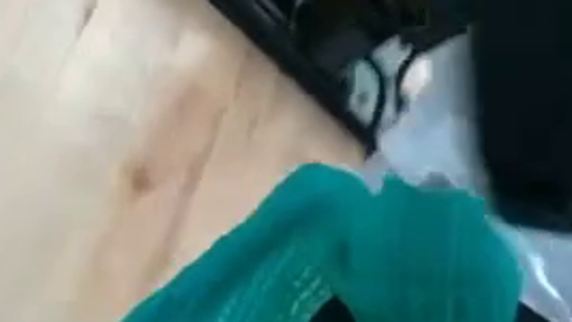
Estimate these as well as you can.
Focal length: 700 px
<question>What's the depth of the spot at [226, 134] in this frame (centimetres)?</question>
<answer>41.0</answer>
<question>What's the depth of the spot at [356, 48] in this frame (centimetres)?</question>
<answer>46.8</answer>
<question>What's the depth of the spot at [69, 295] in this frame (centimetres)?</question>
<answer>29.6</answer>
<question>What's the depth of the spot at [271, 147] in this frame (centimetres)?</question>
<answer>43.5</answer>
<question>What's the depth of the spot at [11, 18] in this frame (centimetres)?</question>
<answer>32.9</answer>
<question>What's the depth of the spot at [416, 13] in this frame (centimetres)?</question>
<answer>43.2</answer>
